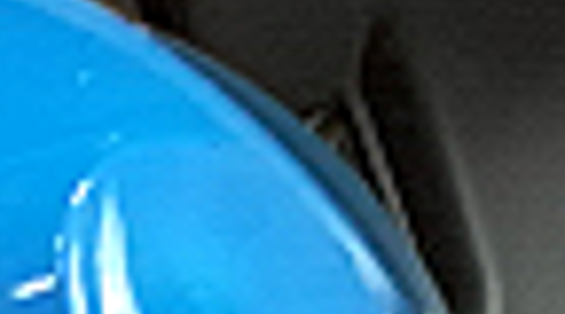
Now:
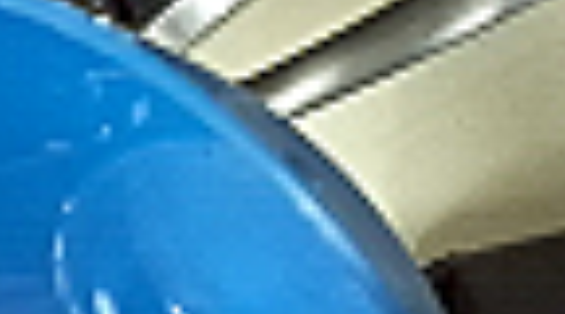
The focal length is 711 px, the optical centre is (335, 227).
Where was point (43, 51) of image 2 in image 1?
moved
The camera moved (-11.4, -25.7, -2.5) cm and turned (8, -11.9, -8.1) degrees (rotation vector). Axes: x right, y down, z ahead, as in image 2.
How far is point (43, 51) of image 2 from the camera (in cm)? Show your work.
Match in image 1: it moved, so can't triangulate
Depth ≈ 14.3 cm
